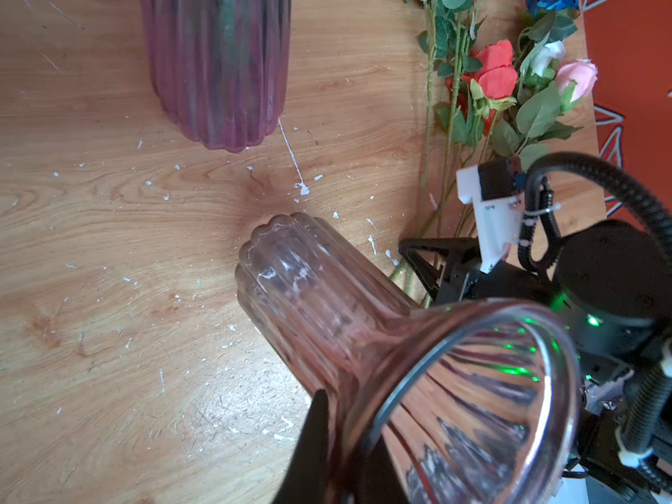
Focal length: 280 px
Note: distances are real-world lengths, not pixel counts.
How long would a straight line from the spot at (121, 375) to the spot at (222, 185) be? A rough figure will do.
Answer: 181 mm
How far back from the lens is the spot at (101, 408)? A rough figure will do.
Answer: 249 mm
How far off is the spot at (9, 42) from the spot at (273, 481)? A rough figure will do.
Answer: 430 mm
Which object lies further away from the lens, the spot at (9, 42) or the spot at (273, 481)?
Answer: The spot at (273, 481)
